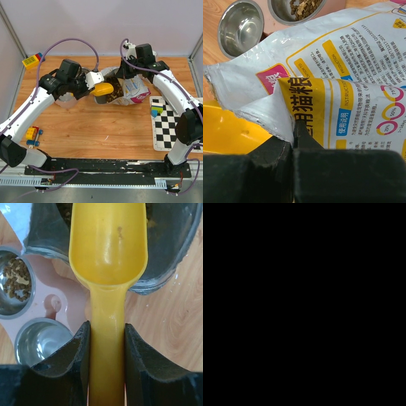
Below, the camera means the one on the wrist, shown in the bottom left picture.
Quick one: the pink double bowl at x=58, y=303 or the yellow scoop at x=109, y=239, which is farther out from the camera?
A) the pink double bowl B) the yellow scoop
A
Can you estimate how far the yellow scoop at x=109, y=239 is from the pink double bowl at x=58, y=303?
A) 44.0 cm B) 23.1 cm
B
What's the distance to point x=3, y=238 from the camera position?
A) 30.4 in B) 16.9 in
B
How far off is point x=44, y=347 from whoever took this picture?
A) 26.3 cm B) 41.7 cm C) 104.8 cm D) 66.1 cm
B
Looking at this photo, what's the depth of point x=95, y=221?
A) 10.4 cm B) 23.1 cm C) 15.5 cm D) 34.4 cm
C
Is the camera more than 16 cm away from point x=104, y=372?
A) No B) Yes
A
